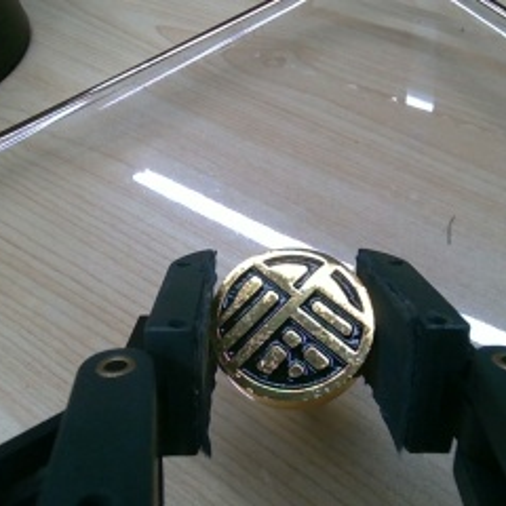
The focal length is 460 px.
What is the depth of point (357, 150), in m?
0.164
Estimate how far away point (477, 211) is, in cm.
14.7
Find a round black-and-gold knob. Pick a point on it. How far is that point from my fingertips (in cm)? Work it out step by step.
Where the fingertips would meet: pixel (282, 279), depth: about 11.2 cm
Round black-and-gold knob: pixel (294, 313), depth: about 8.8 cm
Ahead = object depth - fingertip depth = 8.8 - 11.2 = -2.4 cm
Right of the fingertips: about 0.0 cm
Down from the fingertips: about 0.5 cm
Straight-line distance = sqrt(ahead^2 + right^2 + down^2) = sqrt((-2.4)^2 + 0.0^2 + 0.5^2) = 2.5 cm
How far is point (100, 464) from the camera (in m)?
0.050
